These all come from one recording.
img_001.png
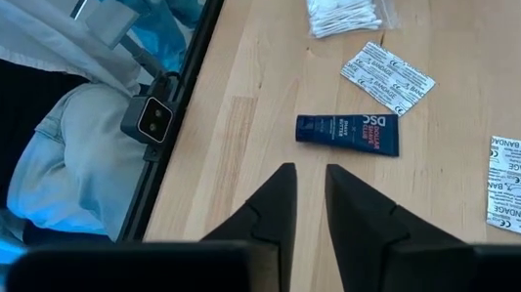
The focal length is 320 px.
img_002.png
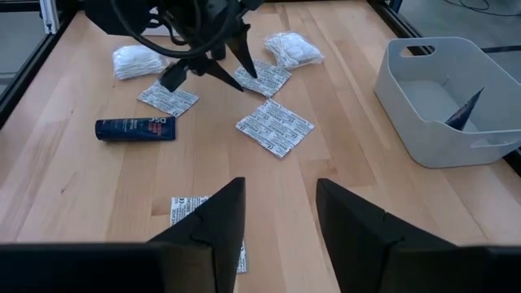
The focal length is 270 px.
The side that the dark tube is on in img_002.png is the left.
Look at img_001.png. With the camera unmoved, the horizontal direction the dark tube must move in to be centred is left.
